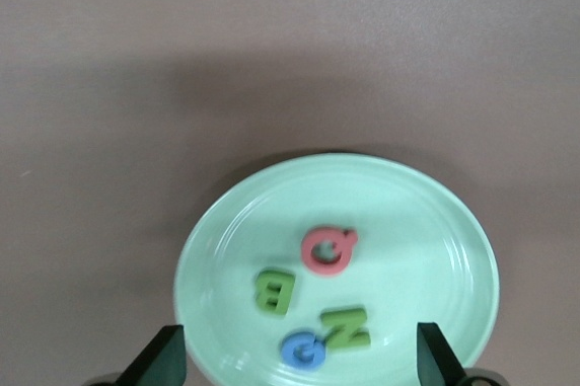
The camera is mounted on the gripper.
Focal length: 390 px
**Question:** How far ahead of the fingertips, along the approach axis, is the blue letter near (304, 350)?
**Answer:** 103 mm

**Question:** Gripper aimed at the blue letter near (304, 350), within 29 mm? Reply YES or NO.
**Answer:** NO

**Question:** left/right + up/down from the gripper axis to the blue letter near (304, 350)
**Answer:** left: 4 mm, then down: 67 mm

